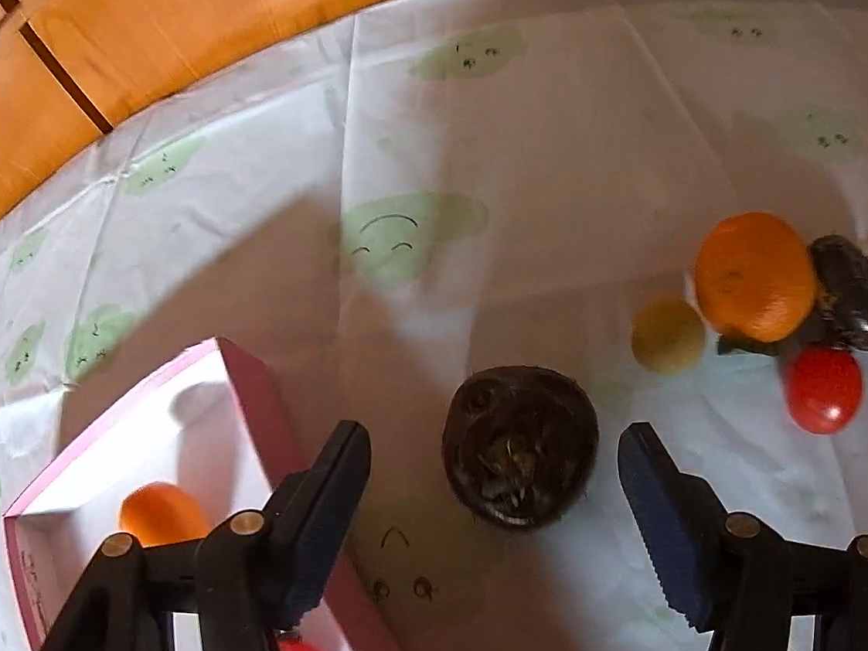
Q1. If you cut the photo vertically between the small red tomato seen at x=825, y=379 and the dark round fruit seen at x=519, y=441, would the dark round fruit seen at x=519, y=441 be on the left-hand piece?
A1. Yes

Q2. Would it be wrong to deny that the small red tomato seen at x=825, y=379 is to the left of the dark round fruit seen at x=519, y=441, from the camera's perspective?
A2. No

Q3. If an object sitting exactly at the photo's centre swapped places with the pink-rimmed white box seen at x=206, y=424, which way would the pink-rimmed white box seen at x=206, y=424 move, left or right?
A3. Right

